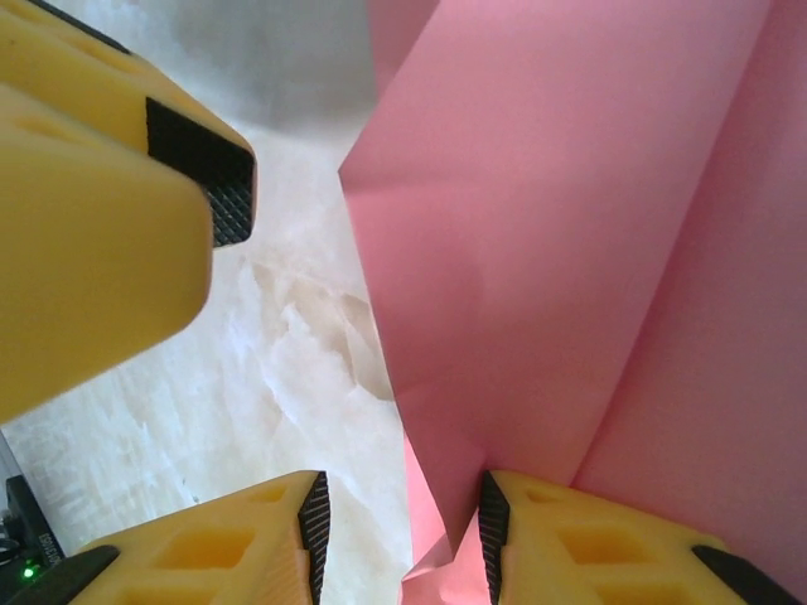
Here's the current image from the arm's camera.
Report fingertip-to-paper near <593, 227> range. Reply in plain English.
Around 2.3 inches, I'd say.
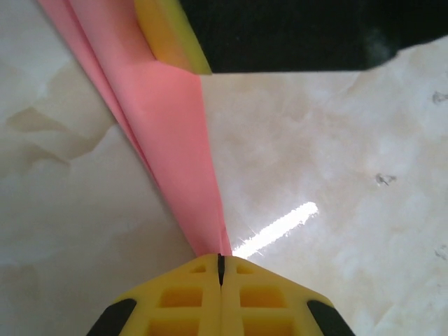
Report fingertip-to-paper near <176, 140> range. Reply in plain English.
Around 1.8 inches, I'd say.
